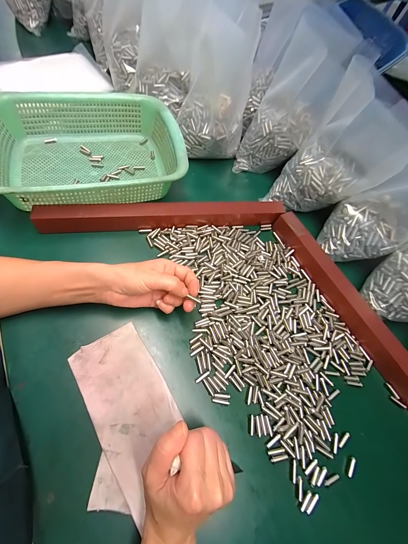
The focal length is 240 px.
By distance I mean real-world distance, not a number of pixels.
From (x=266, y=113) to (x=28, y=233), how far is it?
458 millimetres

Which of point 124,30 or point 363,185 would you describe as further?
point 124,30

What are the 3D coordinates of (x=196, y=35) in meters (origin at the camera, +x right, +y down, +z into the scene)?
(-0.016, -0.381, 0.367)

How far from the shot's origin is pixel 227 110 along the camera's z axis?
44.4 cm

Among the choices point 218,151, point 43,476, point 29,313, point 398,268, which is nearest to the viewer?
point 43,476

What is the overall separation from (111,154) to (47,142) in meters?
0.114

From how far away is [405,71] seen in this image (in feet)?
2.231

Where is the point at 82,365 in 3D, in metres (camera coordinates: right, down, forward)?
(-0.149, 0.112, 0.279)

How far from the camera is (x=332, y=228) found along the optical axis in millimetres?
417

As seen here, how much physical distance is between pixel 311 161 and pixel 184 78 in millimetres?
278

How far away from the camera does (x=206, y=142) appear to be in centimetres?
43.5

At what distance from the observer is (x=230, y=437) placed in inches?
11.47

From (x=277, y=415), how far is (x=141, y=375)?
17.0cm

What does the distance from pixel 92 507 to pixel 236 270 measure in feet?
1.044

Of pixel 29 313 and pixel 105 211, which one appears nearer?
pixel 29 313

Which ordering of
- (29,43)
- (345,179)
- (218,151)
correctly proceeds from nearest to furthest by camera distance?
(345,179) → (218,151) → (29,43)

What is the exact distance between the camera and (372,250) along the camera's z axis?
39.4 cm

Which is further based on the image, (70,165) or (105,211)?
(70,165)

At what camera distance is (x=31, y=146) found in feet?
1.282

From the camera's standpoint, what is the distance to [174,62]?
0.433 meters

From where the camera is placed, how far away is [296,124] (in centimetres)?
43.6

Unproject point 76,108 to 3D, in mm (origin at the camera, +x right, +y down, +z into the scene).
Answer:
(-283, -360, 482)

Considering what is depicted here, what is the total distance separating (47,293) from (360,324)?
16.80 inches
